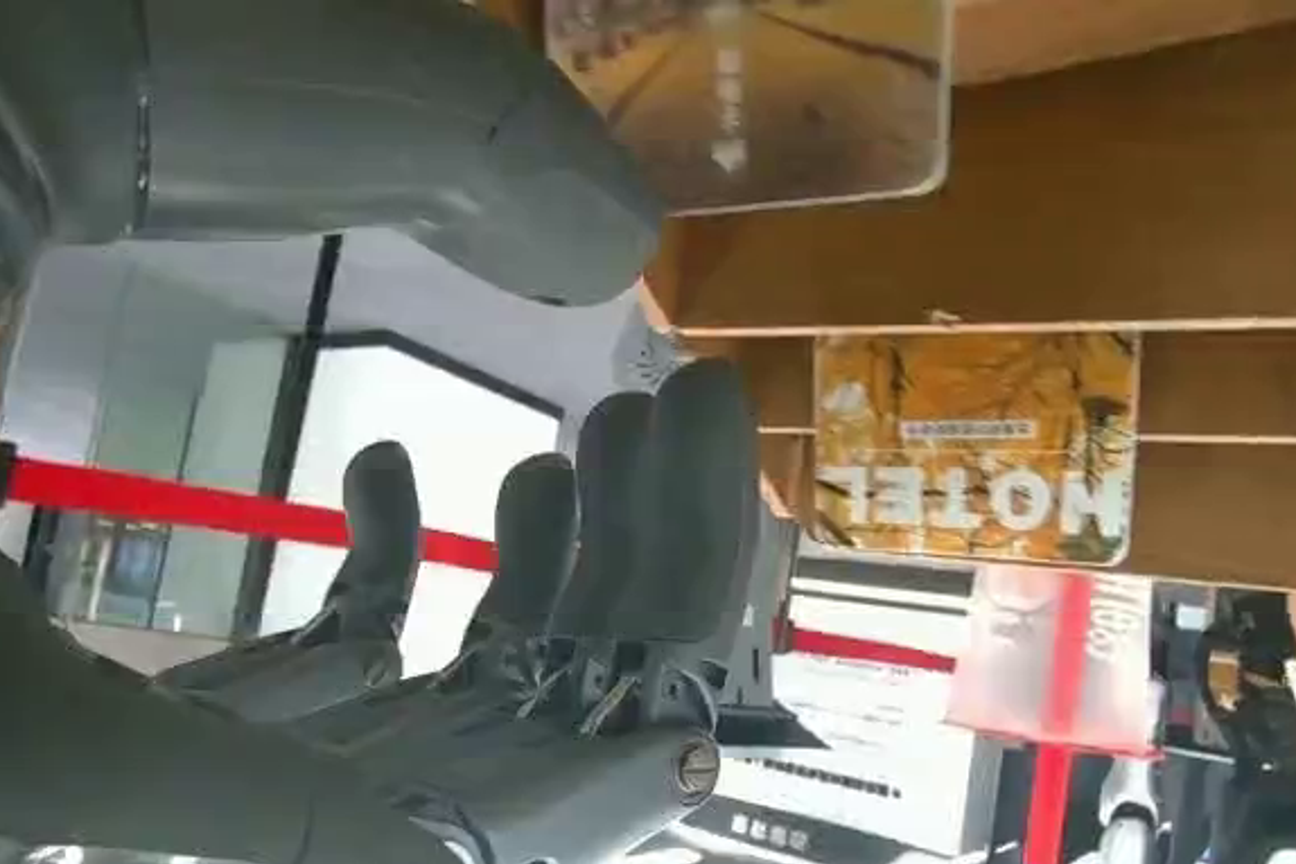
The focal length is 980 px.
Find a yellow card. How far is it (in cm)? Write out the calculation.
Pixel: (974, 447)
Edge pixels: (812, 438), (1137, 450)
Size in the image = sqrt((1137 - 812)**2 + (450 - 438)**2) = 325 px
True size ~ 5.4 cm
Distance = focal length * true size / size in the image = 980 * 5.4 / 325 = 16.3 cm
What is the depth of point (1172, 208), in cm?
13.2
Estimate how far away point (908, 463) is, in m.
0.174
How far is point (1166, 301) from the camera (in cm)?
13.1
